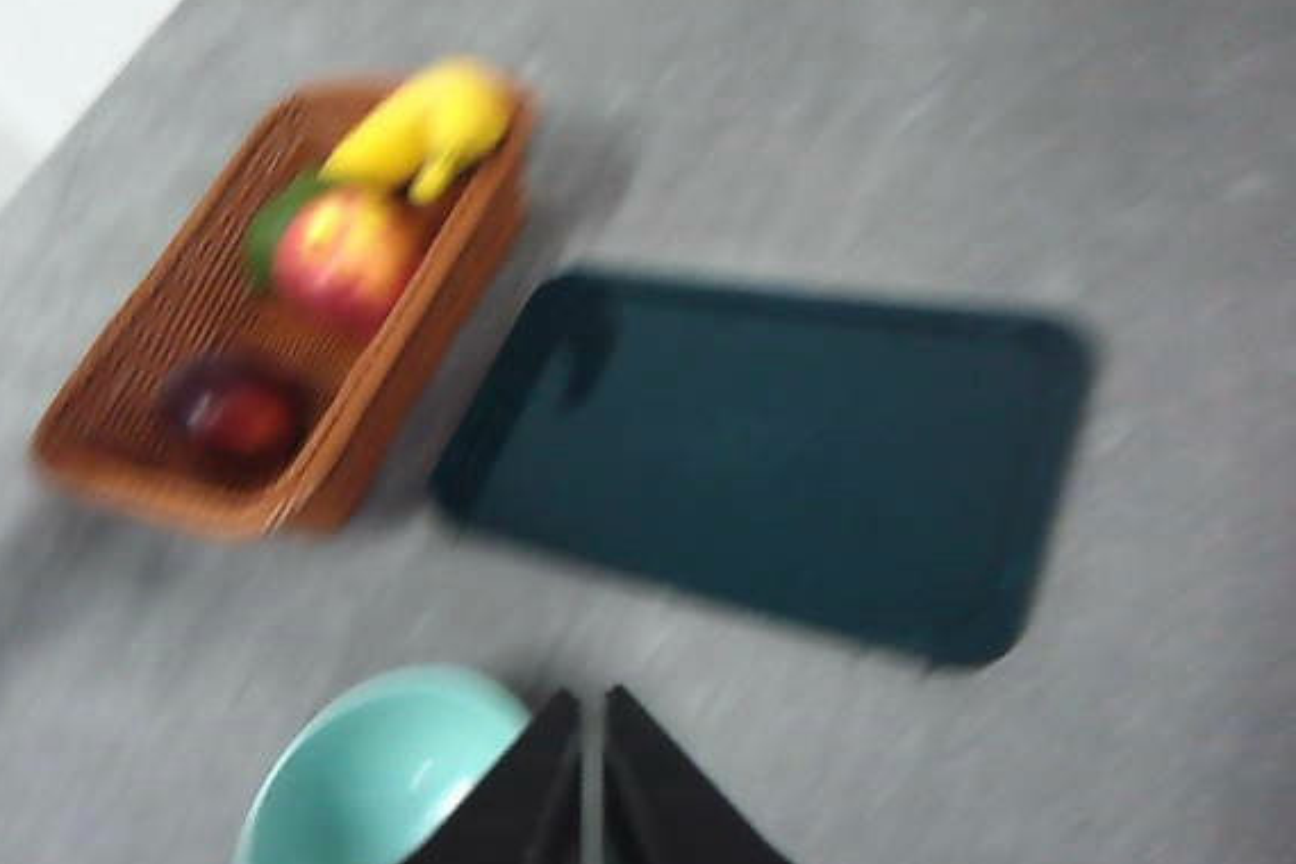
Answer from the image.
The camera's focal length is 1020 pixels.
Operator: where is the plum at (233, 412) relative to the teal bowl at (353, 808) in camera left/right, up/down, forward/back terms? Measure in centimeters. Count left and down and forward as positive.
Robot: (8.3, -15.8, 10.8)
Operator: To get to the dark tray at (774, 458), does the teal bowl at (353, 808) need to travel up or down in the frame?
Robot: up
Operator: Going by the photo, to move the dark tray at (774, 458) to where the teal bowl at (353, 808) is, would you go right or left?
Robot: left
